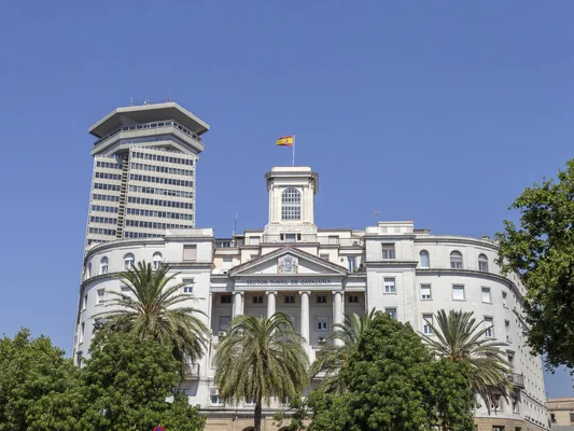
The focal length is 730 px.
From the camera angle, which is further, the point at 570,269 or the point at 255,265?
the point at 255,265

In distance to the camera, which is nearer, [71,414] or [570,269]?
[570,269]

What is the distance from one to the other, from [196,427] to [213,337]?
33.7m

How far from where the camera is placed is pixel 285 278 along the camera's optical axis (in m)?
75.9

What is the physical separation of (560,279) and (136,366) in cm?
2369

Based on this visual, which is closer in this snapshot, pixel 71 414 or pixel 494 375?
pixel 71 414

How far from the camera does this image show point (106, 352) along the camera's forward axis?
42.7 metres

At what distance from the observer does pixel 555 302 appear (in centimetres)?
3493

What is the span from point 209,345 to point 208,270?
8445 millimetres

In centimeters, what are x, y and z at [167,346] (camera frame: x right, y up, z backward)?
(-751, -822, -4569)

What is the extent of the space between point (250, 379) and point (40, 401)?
13.3m

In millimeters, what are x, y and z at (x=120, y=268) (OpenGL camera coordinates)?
(-18290, -5845, -79701)

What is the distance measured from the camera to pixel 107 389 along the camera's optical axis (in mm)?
41569

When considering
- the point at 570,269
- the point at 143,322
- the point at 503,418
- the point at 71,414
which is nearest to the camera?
the point at 570,269

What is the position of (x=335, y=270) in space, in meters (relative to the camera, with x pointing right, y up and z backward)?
(5.04, -5.77, -75.62)

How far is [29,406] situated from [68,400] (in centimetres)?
506

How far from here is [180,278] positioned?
254 ft

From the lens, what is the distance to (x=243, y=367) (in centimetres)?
4891

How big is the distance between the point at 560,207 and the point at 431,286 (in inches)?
1586

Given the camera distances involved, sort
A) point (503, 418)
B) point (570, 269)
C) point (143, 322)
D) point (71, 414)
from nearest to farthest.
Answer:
point (570, 269) → point (71, 414) → point (143, 322) → point (503, 418)

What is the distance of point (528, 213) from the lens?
3855cm

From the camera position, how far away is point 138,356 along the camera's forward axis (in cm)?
4288

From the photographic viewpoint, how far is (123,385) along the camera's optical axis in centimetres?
4160
